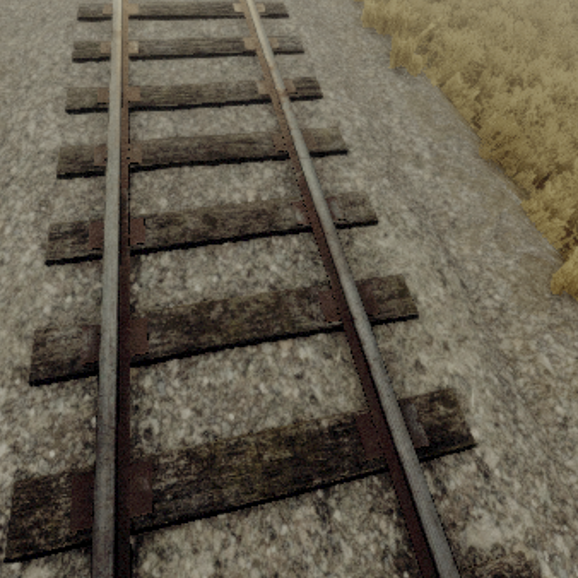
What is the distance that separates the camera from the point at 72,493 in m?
3.09

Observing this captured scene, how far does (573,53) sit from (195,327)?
7.31 meters

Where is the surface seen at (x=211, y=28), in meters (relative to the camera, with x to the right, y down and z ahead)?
(-0.92, -3.21, 6.75)

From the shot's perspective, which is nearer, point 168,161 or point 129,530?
point 129,530

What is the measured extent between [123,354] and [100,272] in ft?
2.71

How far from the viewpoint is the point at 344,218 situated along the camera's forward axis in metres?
4.47

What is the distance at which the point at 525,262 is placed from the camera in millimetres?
4427

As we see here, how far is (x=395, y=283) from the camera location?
4010 mm

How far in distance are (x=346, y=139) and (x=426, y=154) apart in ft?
2.80

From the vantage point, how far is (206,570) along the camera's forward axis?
289 centimetres

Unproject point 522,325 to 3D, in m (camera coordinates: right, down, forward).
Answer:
(1.80, 0.28, 4.00)

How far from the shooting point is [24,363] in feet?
12.1

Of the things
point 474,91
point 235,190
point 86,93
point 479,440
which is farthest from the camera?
point 474,91

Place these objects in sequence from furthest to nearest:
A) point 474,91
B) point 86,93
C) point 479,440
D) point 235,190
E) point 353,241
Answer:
point 474,91
point 86,93
point 235,190
point 353,241
point 479,440

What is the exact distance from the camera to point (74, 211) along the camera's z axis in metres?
4.58

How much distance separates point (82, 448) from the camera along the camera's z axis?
332 cm

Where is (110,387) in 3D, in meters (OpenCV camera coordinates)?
(-0.97, 0.54, 3.29)

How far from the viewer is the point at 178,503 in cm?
304

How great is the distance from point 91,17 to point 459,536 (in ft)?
22.1

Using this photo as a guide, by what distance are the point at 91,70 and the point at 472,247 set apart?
436cm

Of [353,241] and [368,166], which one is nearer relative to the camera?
[353,241]

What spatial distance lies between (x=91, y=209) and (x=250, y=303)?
1640 mm
